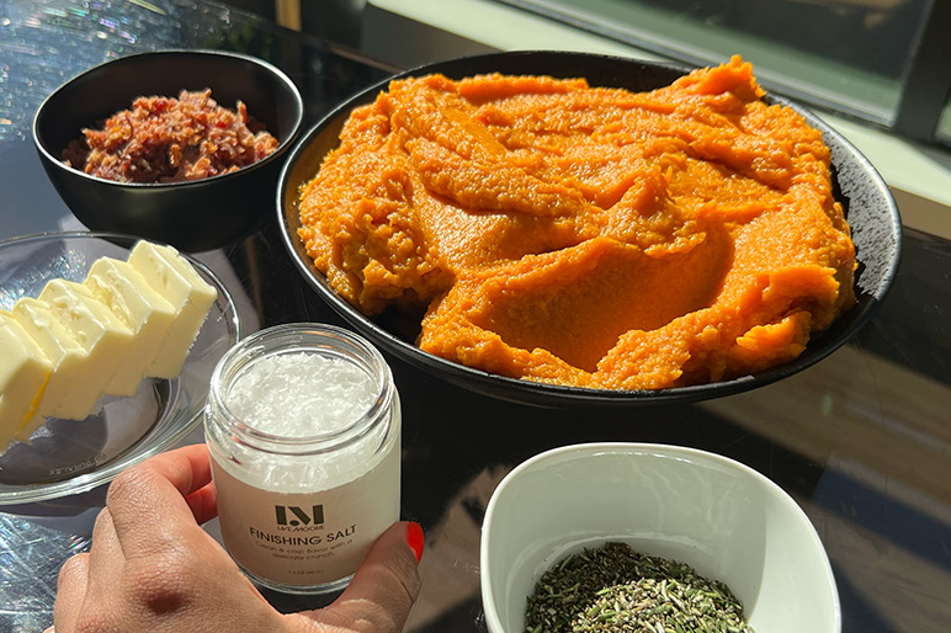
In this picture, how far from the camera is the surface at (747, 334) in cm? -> Depth: 41.0 centimetres.
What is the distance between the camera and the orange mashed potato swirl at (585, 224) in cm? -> Around 44.7 centimetres.
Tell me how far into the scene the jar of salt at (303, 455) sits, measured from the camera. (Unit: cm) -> Around 35.5 centimetres.
